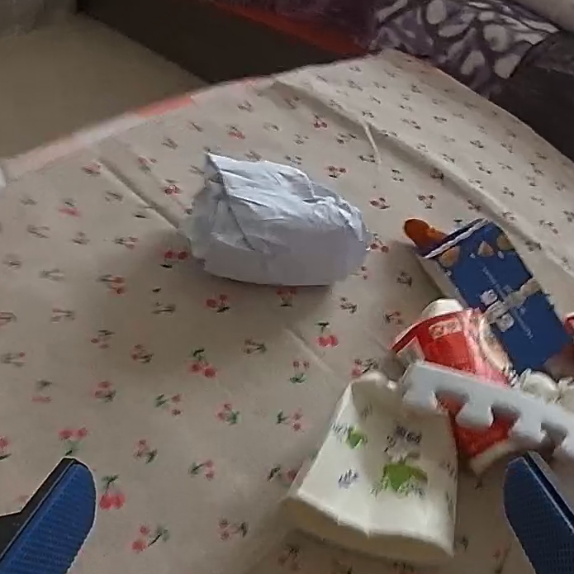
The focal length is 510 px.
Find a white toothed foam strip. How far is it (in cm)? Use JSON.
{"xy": [524, 424], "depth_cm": 22.1}
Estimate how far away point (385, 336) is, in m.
0.307
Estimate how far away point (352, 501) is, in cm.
21.0
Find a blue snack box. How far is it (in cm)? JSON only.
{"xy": [500, 279], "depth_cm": 30.6}
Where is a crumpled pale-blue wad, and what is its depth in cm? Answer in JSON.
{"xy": [273, 230], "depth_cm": 27.1}
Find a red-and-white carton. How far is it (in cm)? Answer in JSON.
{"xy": [463, 367], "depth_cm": 25.4}
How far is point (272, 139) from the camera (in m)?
0.400
